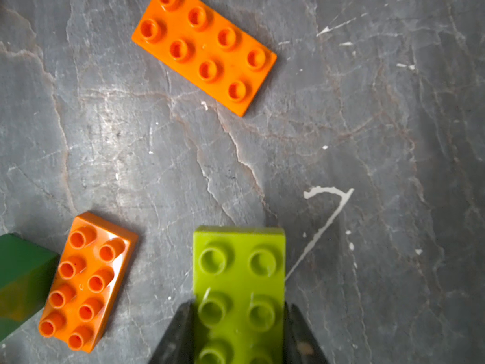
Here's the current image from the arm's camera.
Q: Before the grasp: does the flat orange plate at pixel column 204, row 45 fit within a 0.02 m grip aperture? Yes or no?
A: No
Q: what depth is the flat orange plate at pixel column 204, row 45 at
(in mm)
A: 124 mm
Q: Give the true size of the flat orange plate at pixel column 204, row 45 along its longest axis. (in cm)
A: 6.3 cm
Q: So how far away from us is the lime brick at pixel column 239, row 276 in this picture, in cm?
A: 8.4 cm
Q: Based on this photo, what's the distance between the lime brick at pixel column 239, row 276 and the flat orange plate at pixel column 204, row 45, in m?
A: 0.095 m
